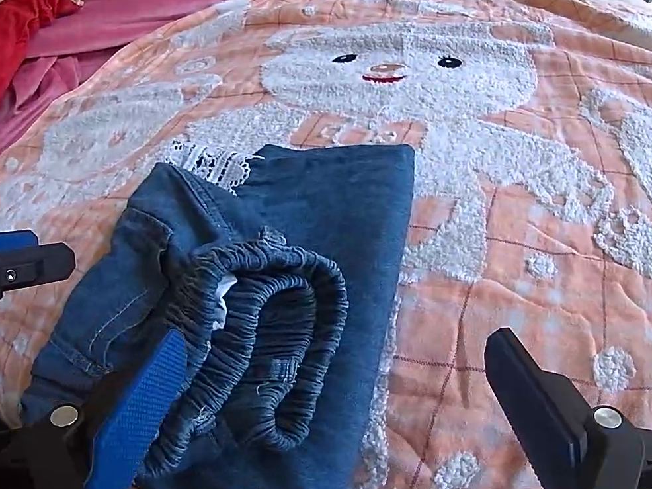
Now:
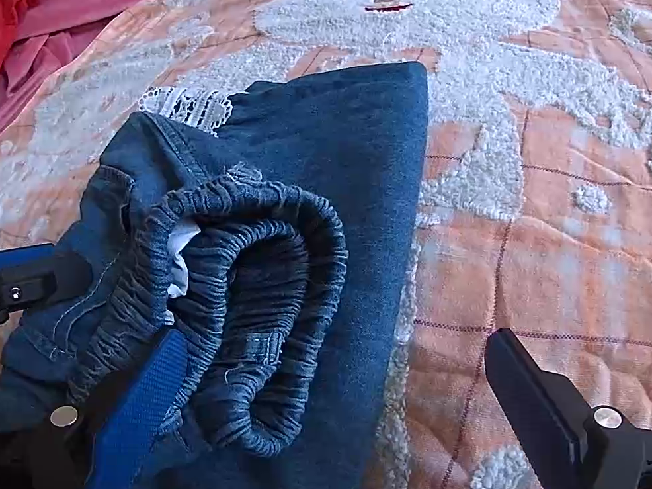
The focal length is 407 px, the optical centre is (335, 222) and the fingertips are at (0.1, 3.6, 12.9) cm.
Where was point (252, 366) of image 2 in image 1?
[275, 384]
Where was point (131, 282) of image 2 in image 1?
[179, 316]
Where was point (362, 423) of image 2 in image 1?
[354, 431]
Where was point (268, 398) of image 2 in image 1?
[283, 408]
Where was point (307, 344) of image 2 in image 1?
[317, 369]
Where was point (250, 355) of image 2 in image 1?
[274, 375]
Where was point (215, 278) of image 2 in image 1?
[249, 316]
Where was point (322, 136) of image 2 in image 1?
[327, 205]
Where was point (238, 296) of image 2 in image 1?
[260, 330]
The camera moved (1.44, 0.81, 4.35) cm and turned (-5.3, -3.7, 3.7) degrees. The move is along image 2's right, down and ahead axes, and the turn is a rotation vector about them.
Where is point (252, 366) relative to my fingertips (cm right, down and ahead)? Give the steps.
Match in image 1: (275, 384)
Lens distortion: small
Corrected for the turn = (275, 384) rotated by (5.3, 3.7, -3.7) degrees = (312, 343)
Parallax in x = 312 - 252 = 60 px
Pixels from centre = 312 - 335 = -23 px
Depth = (focal length * move right - pixels from centre * move ahead) / parallax = (407 * 1.44 - (-23) * 4.35) / 60 = (586.08 - (-100.05)) / 60 = 686.13 / 60 = 11.4 cm
Right of the camera ~ -2.5 cm
Down from the camera ~ 4.3 cm
Offset = (right, down, depth) - fingertips = (-2.5, 4.3, 11.4) - (0.1, 3.6, 12.9) = (-2.6, 0.7, -1.5) cm
Between the fingers? maybe
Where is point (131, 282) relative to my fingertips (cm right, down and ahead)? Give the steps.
Match in image 1: (179, 316)
Lens distortion: too large to triangulate
Depth ~ 11.5 cm
Right of the camera ~ -6.4 cm
Down from the camera ~ 1.9 cm
Offset = (right, down, depth) - fingertips = (-6.4, 1.9, 11.5) - (0.1, 3.6, 12.9) = (-6.5, -1.7, -1.4) cm
Between the fingers? no
